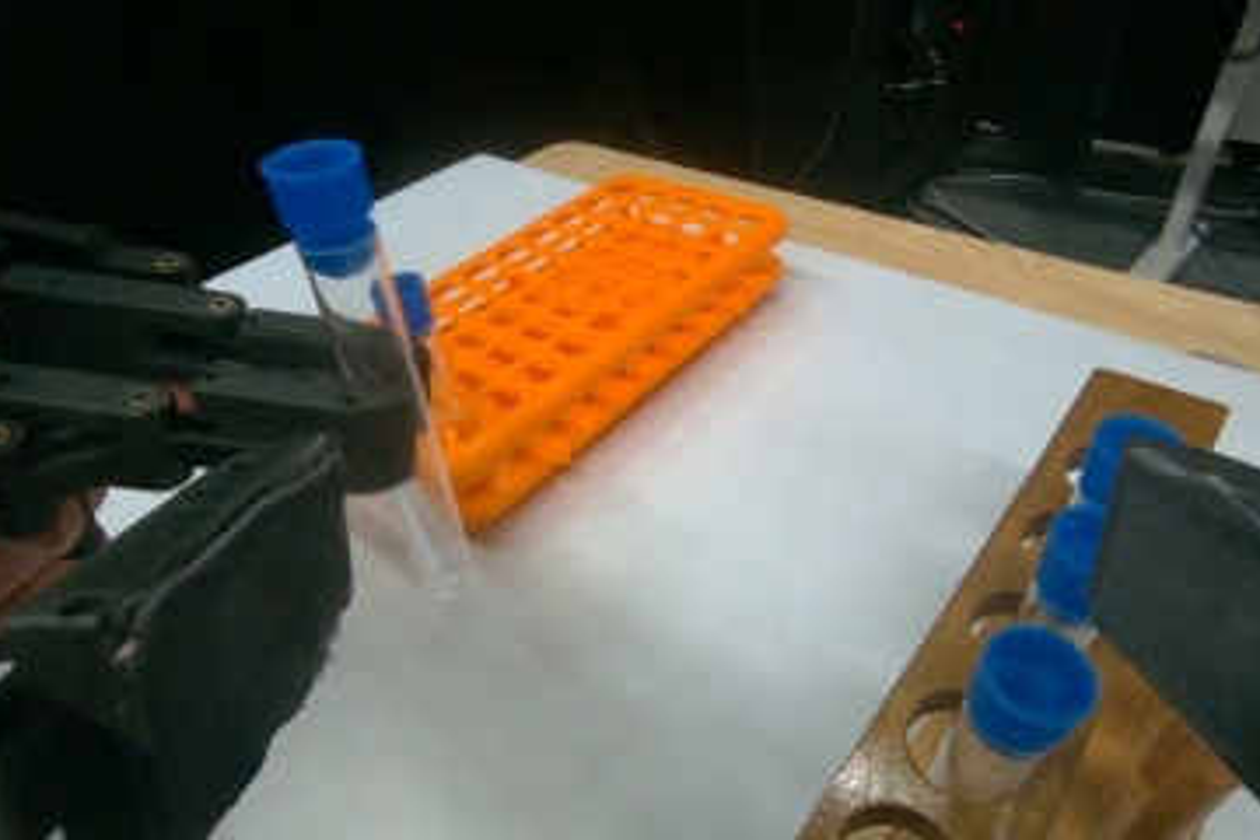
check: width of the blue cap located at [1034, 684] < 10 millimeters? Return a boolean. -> False
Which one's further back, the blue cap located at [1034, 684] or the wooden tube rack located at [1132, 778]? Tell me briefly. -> The wooden tube rack sits farther back.
